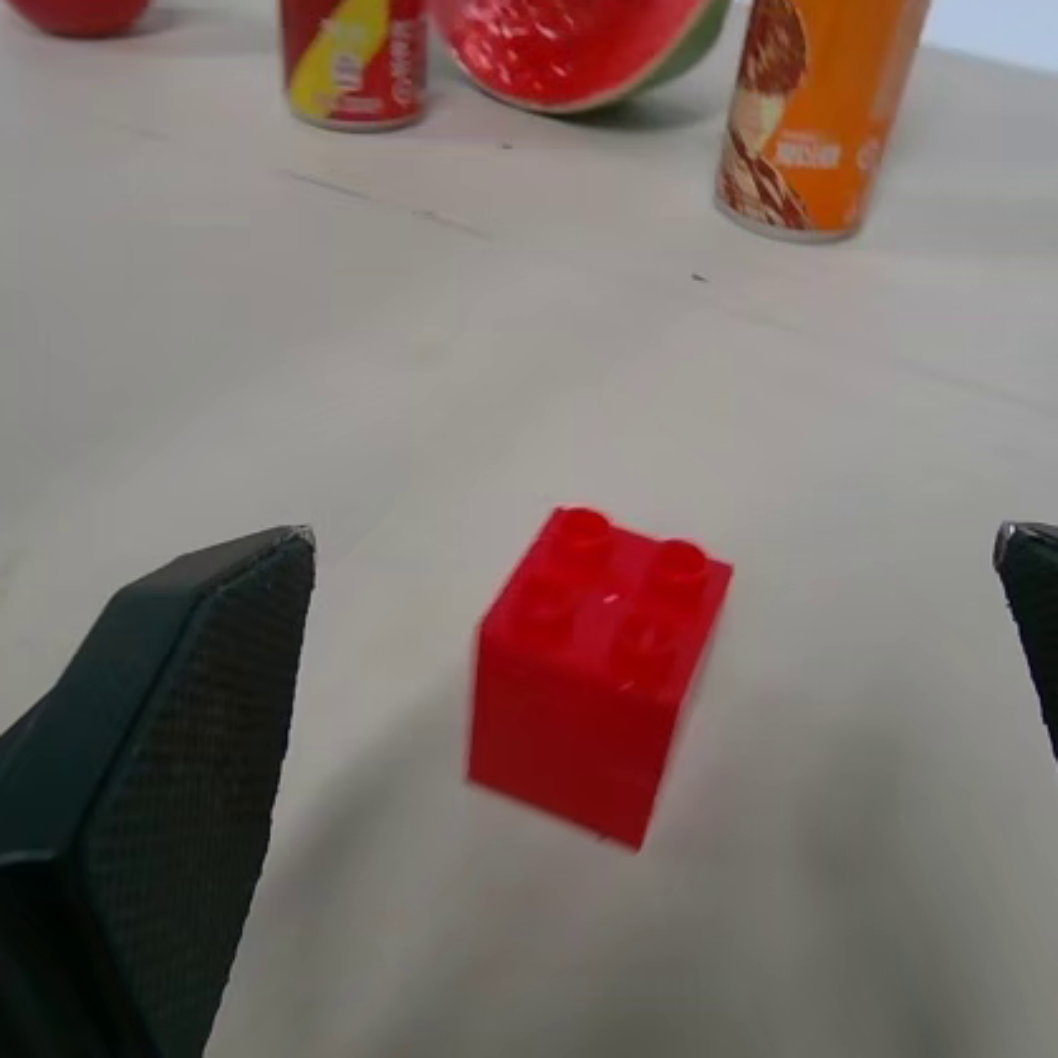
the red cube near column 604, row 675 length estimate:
4.6 cm
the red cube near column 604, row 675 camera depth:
13.7 cm
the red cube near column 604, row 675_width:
3.0 cm
